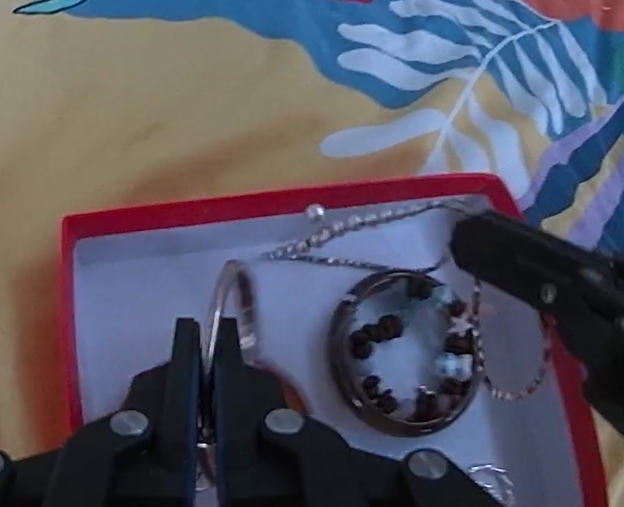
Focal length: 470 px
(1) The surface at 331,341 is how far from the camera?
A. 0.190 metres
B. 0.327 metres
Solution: A
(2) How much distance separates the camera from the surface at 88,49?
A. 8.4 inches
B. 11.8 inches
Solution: A
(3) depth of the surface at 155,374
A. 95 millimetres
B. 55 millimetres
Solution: A
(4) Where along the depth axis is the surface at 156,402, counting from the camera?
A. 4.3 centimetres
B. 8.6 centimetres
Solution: B
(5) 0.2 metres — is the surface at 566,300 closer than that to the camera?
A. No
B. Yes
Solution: B
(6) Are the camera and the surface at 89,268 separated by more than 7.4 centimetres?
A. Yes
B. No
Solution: A
